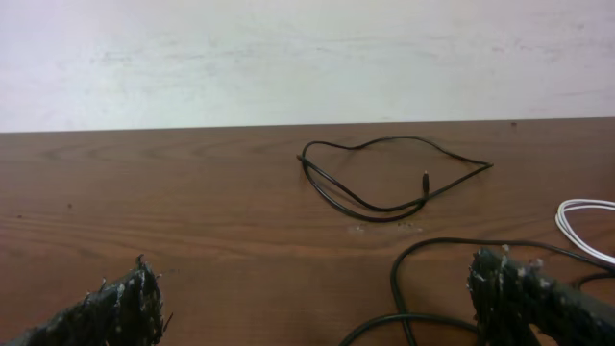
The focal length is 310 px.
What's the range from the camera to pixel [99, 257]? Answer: approx. 33.9 cm
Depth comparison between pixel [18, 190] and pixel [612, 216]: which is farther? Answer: pixel [18, 190]
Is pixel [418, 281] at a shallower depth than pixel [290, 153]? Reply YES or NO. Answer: YES
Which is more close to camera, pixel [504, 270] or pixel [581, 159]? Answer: pixel [504, 270]
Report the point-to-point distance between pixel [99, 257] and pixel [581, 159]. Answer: approx. 65.5 cm
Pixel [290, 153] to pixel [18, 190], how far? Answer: approx. 41.6 cm
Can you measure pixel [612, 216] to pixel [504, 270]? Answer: approx. 40.5 cm
